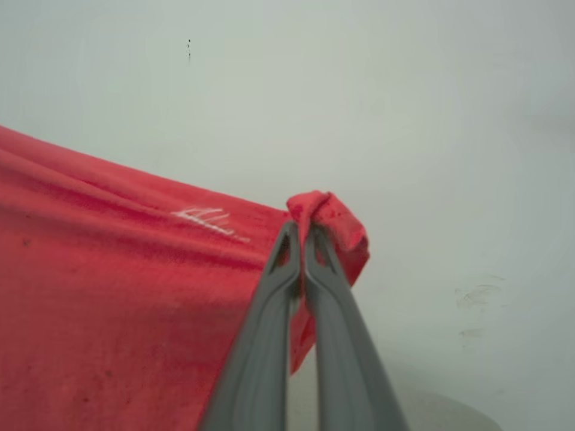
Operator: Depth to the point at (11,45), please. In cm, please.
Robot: 68.4 cm
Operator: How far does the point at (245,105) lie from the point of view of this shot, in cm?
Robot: 59.0 cm
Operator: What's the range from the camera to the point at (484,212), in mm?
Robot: 533 mm
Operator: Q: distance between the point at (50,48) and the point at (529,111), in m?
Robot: 0.996 m
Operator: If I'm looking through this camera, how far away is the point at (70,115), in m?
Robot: 0.713 m
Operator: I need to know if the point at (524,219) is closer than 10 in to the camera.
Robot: no
